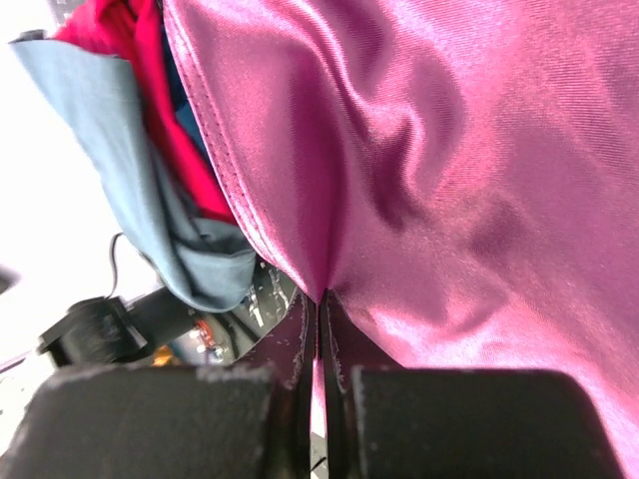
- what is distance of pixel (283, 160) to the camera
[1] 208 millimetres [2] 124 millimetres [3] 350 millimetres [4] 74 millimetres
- 2
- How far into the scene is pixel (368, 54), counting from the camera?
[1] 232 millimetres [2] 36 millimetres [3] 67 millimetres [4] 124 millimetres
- 4
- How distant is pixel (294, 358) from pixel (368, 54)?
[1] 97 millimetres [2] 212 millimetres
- 1
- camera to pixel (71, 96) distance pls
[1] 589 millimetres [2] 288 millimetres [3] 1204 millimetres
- 2
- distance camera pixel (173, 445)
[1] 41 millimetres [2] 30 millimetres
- 2
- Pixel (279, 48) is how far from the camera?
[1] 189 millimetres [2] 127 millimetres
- 2
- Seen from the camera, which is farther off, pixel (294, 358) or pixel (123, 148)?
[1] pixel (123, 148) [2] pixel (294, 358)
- 1
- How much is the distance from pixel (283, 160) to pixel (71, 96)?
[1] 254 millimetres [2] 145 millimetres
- 1
